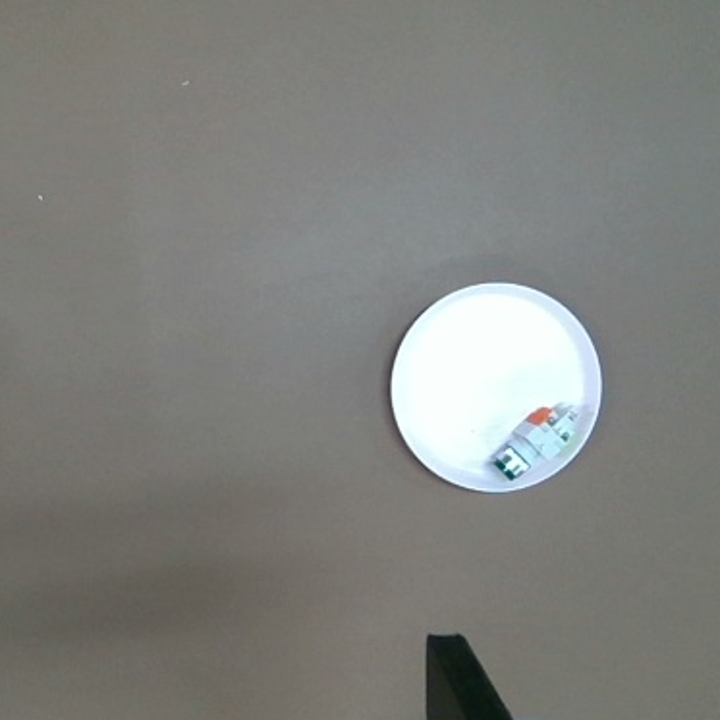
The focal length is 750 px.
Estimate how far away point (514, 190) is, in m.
0.666
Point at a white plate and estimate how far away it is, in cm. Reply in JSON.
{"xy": [497, 388], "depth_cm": 67.0}
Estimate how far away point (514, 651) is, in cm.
68.3
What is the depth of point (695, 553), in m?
0.673
